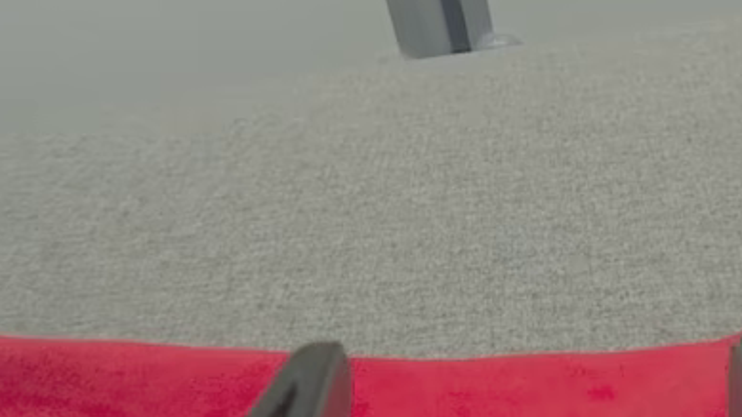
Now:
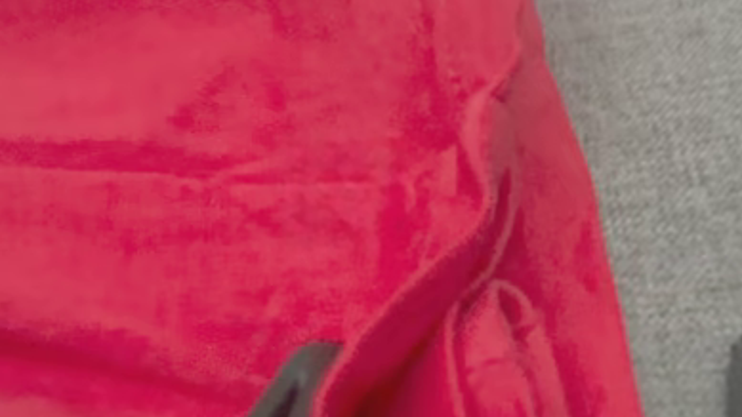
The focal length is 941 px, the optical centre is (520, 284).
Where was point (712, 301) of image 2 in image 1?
out of view
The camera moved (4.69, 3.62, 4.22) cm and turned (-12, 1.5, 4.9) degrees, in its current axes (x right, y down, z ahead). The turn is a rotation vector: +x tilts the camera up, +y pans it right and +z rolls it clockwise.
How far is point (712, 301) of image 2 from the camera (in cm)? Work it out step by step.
Same point in image 1: out of view, so can't triangulate
Depth ≈ 10.2 cm
